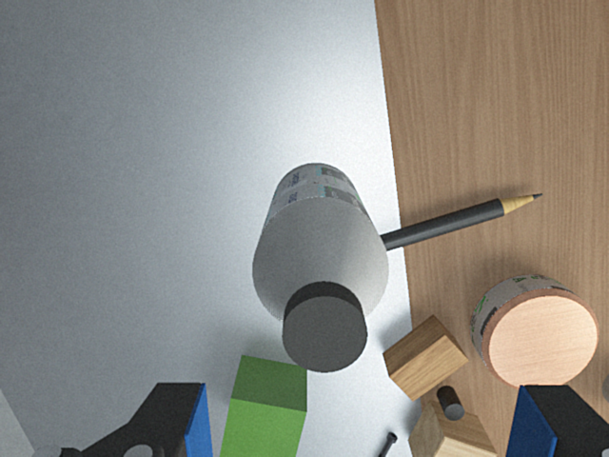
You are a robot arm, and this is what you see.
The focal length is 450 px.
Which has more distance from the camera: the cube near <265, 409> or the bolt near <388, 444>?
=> The bolt
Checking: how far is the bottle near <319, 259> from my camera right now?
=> ~179 millimeters
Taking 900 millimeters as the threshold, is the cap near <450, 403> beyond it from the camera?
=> Nope
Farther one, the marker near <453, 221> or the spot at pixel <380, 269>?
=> The marker near <453, 221>
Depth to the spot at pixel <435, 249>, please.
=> ~345 millimeters
